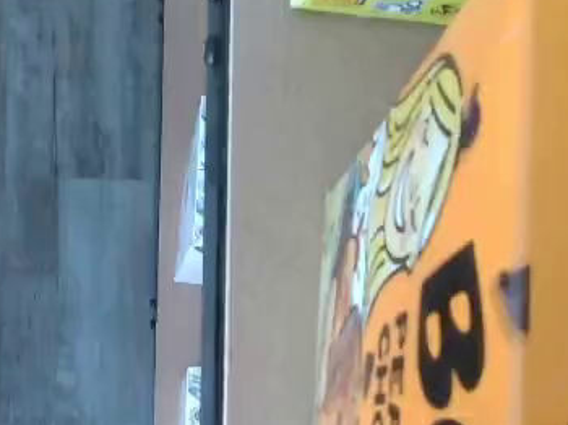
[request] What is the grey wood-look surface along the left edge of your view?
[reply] Floor
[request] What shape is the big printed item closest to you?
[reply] It is a rectangular box shape.
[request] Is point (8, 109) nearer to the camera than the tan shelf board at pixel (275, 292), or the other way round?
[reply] tan shelf board at pixel (275, 292)
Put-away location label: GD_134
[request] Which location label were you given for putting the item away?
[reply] Location GD_134
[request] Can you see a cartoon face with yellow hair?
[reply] Yes, a cartoon face with yellow hair is printed on the packaging.
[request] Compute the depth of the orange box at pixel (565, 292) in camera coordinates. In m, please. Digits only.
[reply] 0.112
